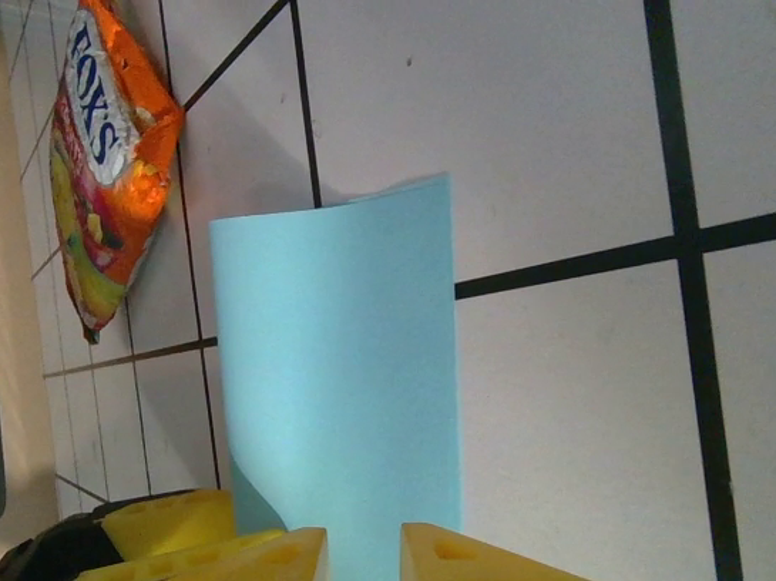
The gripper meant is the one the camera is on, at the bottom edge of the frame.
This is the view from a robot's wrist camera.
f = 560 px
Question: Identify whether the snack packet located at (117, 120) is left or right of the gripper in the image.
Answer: I'm going with left.

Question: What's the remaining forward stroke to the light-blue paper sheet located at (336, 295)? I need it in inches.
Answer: I'd say 3.3 inches.

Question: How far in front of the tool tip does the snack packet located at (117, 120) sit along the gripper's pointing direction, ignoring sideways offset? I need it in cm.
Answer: Something like 18.7 centimeters.

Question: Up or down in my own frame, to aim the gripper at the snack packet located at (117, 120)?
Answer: You'd move up.

